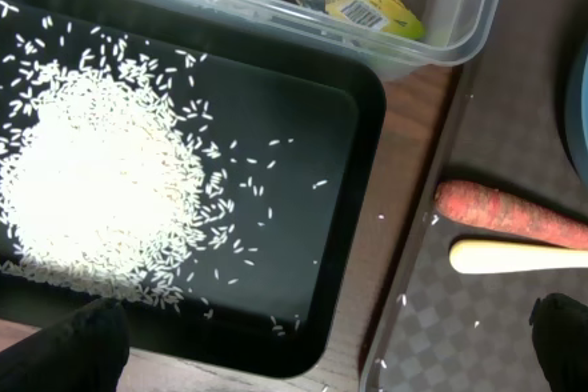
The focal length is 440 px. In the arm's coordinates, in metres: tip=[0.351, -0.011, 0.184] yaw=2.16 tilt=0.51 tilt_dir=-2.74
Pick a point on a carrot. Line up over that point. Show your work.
Carrot: pixel (474, 204)
Spot straight below the gripper: (295, 229)
Error right in the picture ≈ 0.109 m
Error up in the picture ≈ 0.017 m
Picture right, in the arm's axes = (cos(yaw), sin(yaw)) = (cos(2.16), sin(2.16)) = (-0.556, 0.831)
Picture up, in the arm's axes = (-sin(yaw), cos(yaw)) = (-0.831, -0.556)
Move = error right × picture right + error up × picture up = 0.109 × (-0.556, 0.831) + 0.017 × (-0.831, -0.556) = (-0.075, 0.081) m
Goal = tip + move = (0.351, -0.011) + (-0.075, 0.081) = (0.276, 0.070) m
Length of the move = √((-0.075)² + 0.081²) = 0.110 m
Already lined up (within 0.02 m)? 0.110 ≥ 0.02, so no
